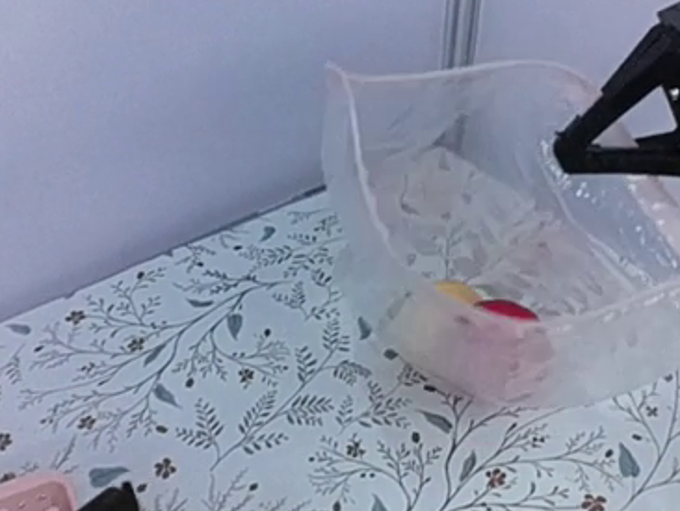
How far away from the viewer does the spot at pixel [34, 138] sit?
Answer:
50.8 cm
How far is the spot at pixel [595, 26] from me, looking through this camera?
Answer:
61.2 cm
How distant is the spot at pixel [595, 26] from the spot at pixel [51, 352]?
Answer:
63.5 cm
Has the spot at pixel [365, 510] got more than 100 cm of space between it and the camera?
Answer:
no
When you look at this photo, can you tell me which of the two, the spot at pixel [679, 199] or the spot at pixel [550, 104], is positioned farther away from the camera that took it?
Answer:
the spot at pixel [679, 199]
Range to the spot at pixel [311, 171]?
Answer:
73.5 cm
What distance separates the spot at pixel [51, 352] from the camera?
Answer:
52.9 cm
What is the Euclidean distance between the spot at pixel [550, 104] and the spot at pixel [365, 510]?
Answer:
30.0 cm
